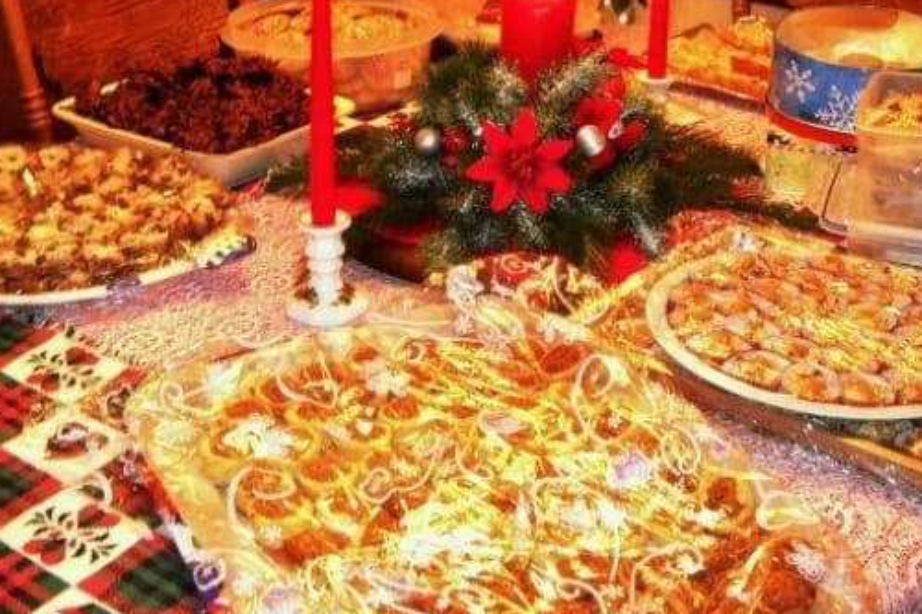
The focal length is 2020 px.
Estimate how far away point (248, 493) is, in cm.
149.4
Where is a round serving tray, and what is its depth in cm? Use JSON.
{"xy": [815, 406], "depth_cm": 159.5}
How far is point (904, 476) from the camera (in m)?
1.572
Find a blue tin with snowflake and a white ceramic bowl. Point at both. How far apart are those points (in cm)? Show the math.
Blue tin with snowflake: pixel (847, 61), depth ≈ 212.3 cm
White ceramic bowl: pixel (198, 161), depth ≈ 207.5 cm
Difference across the image ≈ 68.3 cm
Depth difference = 212.3 − 207.5 = 4.8 cm
Straight-line distance = √(difference across the image² + depth difference²) = √(68.3² + 4.8²) = 68.5 cm
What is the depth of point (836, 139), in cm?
209.3
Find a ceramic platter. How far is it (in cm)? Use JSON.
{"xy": [830, 334], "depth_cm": 167.4}
